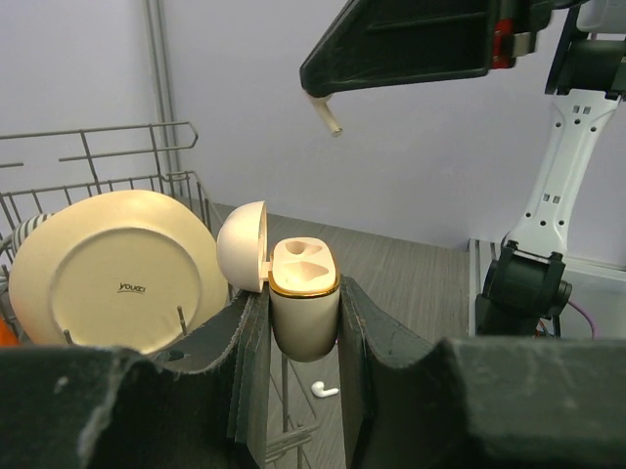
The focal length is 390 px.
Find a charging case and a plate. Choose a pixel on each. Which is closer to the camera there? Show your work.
Charging case: at (300, 271), depth ≈ 11.9 cm
Plate: at (118, 271), depth ≈ 36.7 cm
Depths: 11.9 < 36.7
Closer: charging case
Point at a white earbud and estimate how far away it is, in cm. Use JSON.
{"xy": [318, 390], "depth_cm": 43.8}
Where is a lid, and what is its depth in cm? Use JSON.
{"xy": [242, 238], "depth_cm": 11.3}
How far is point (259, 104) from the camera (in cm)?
81.9
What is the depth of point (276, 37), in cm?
74.9
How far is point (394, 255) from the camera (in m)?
0.733
